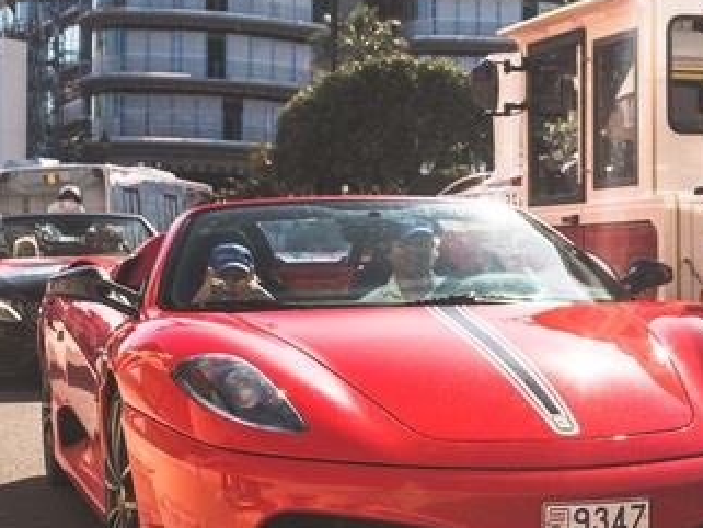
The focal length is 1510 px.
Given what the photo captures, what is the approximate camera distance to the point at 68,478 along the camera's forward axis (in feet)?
22.8

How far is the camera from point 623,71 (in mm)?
8997

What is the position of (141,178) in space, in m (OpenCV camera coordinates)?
(-3.92, -1.59, 28.50)

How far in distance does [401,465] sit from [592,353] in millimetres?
815

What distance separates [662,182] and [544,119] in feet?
4.07

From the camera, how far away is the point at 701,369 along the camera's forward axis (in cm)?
431

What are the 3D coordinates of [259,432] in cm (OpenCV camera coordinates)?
(-24, 44, 396)

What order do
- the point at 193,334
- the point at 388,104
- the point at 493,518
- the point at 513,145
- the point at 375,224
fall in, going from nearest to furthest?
the point at 493,518 → the point at 193,334 → the point at 375,224 → the point at 513,145 → the point at 388,104

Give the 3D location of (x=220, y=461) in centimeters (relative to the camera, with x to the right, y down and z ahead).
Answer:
(-35, 52, 396)

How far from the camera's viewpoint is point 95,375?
5.59m

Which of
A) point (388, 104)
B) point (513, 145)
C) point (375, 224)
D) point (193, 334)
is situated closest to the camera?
point (193, 334)

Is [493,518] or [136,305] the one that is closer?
[493,518]

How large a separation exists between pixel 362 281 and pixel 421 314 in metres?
0.50

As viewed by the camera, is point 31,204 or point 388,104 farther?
point 388,104

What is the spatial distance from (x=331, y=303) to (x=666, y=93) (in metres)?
4.37

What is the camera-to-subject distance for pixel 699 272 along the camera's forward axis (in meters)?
8.14

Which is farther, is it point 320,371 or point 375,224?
point 375,224

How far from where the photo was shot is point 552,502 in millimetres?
3720

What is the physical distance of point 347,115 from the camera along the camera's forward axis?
4936 centimetres

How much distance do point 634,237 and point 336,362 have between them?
4.63 meters

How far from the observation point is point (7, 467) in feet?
26.0

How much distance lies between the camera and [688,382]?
4215 millimetres

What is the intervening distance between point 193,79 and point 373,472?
77.6 m
